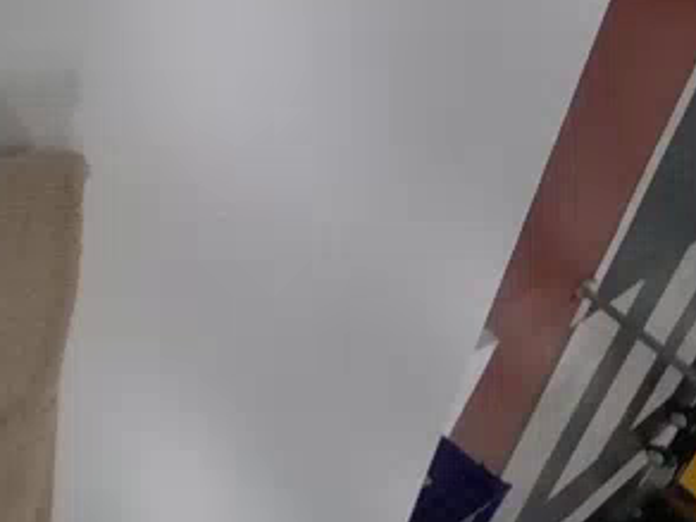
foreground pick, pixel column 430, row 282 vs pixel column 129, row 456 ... pixel column 129, row 456
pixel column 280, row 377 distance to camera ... 22 inches
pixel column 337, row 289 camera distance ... 21 inches
